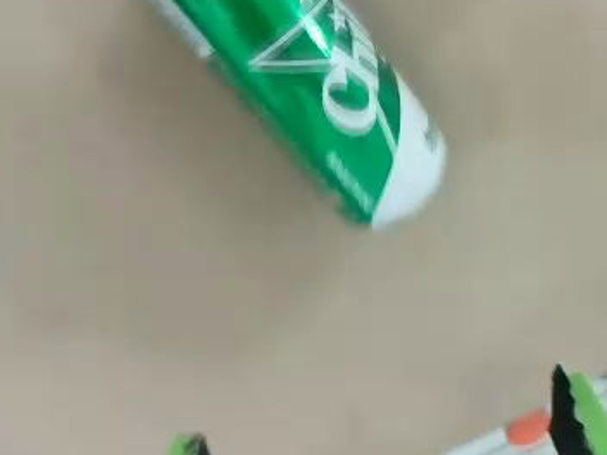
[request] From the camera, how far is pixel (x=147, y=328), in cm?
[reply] Close to 29.7 cm.
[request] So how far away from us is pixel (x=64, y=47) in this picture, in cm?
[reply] Estimated at 23.2 cm.
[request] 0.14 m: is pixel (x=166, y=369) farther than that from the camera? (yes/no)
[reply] yes
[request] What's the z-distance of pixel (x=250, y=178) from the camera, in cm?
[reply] Its depth is about 26.9 cm.
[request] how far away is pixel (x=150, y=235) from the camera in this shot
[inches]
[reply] Roughly 10.8 in from the viewpoint.
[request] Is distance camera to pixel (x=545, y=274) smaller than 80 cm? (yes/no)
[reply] yes
